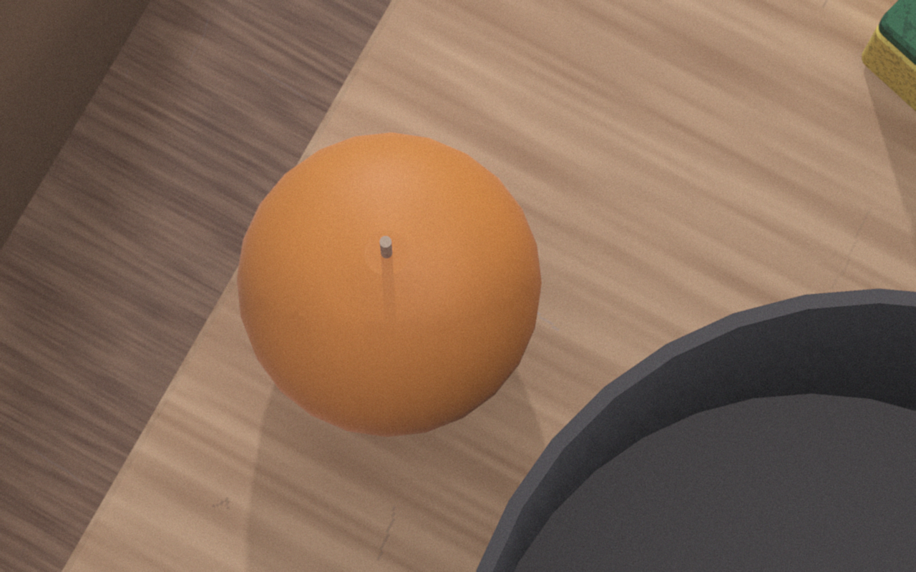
Out of the spot at x=111, y=314 and the spot at x=409, y=465, the one further from the camera is the spot at x=111, y=314.
The spot at x=902, y=385 has a depth from the camera of 22 inches.
In camera coordinates, the spot at x=266, y=181 has a depth of 58 inches.
A straight line from the spot at x=665, y=390 to the spot at x=266, y=181 would be 38 inches long.
The depth of the spot at x=367, y=403 is 21 inches.
Relative to the camera, the spot at x=478, y=337 sits at a depth of 21 inches.
